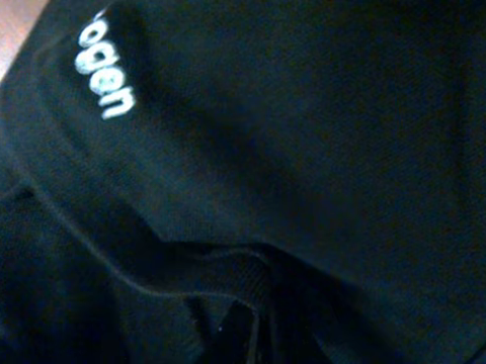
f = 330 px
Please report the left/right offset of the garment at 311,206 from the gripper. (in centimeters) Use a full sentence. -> To line the gripper up with the garment at 311,206, it needs to move 1.5 cm to the right.
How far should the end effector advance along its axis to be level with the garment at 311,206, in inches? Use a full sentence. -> The along-axis distance from the fingertips to the garment at 311,206 works out to 0.6 in.
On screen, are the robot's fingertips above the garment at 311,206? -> No.
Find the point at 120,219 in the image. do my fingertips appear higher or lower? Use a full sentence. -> In the image, the fingertips appear lower than the point at 120,219.
